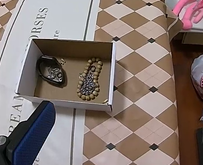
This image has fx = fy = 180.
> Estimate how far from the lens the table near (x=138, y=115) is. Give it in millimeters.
351 mm.
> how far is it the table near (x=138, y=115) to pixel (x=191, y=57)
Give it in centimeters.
65.2 cm.
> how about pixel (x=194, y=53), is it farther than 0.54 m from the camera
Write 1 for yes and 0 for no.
1
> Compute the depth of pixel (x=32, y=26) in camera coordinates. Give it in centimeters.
44.6 cm.
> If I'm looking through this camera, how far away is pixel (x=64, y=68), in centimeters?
39.6 cm.
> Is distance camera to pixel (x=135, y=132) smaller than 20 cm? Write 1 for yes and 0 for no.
0
